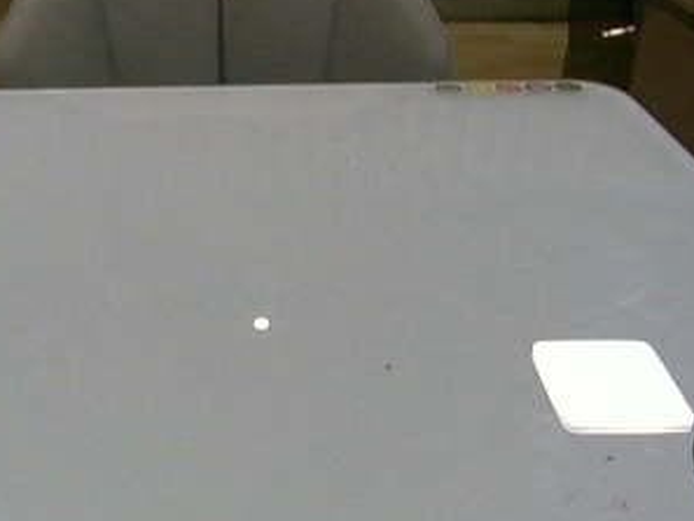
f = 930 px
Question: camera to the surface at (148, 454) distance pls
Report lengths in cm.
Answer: 46.4

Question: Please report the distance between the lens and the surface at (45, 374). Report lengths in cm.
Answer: 51.0

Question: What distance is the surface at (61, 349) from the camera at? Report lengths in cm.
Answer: 53.0

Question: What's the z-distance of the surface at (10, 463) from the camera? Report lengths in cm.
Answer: 44.9

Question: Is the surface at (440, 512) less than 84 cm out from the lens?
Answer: yep

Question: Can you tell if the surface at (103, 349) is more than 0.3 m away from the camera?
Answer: yep

